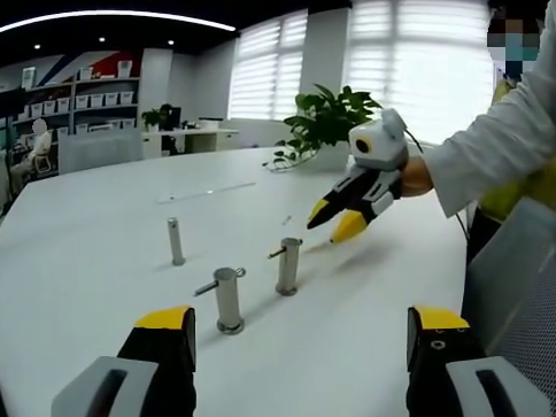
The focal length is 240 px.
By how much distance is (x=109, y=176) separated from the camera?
699 mm

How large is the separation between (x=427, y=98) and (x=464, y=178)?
2.262 metres

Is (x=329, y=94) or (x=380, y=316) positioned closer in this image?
(x=380, y=316)

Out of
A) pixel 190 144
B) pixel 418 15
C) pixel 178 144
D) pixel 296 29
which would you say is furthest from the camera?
pixel 178 144

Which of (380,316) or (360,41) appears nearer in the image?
(380,316)

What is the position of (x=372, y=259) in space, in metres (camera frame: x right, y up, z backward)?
(0.143, -0.078, -0.344)

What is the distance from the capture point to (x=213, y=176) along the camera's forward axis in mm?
749

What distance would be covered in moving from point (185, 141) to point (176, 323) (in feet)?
13.810

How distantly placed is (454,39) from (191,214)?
8.974 feet

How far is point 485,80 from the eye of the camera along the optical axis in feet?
4.595

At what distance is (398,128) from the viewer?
282mm

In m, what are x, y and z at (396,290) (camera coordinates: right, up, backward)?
(0.151, -0.106, -0.272)

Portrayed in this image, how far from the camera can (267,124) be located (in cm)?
353.5

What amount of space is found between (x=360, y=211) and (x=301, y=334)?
166mm

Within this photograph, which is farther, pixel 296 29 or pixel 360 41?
pixel 296 29

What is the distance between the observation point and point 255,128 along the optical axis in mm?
3711

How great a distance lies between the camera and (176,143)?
407.4 cm

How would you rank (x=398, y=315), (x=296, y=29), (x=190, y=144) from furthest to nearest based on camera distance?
(x=190, y=144), (x=296, y=29), (x=398, y=315)

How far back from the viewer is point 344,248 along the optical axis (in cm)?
37.3

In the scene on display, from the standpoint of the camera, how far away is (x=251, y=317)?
8.94 inches

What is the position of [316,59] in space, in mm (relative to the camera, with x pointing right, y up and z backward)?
(459, 1919, -2664)

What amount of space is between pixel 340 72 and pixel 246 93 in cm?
186.4

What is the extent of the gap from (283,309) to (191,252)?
0.164 m
